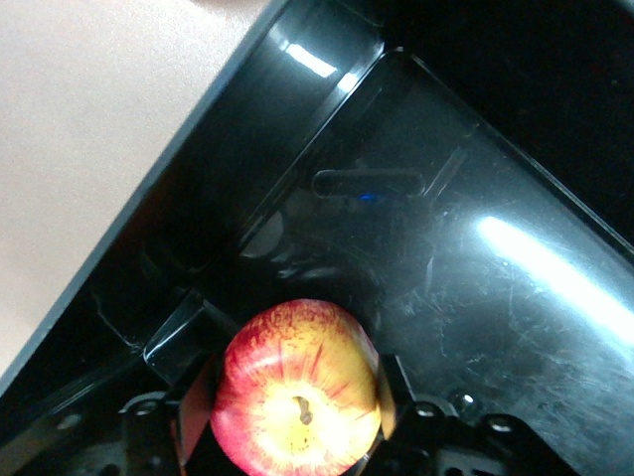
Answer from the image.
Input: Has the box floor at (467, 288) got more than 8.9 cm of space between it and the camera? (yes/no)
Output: Yes
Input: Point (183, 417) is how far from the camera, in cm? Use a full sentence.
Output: Seen from the camera, point (183, 417) lies at a depth of 12.1 cm.
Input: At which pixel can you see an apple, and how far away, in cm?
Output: (297, 389), 14.0 cm
